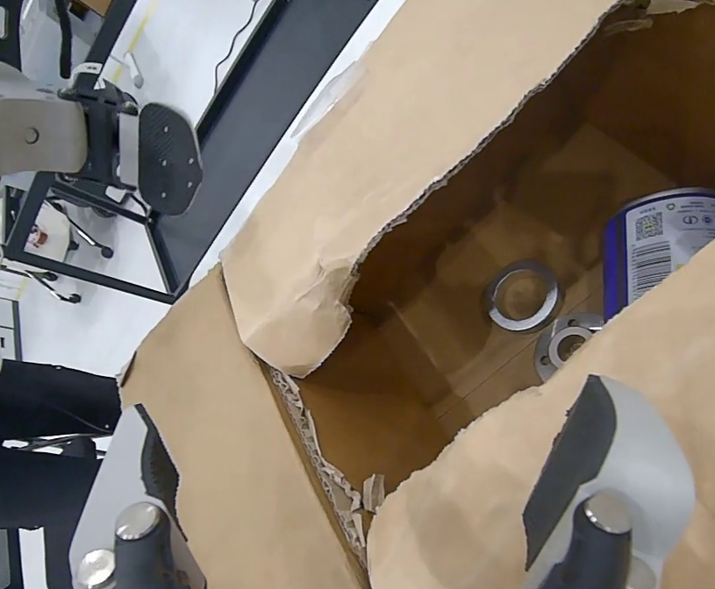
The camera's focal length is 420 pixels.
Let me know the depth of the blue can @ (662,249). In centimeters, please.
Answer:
around 20.7 cm
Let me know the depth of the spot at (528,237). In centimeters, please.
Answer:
around 32.4 cm
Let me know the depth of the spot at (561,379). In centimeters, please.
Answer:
around 13.7 cm
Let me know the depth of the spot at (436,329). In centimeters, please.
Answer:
around 35.5 cm
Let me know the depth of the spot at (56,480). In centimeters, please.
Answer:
around 74.3 cm
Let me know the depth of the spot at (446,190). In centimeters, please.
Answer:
around 33.2 cm
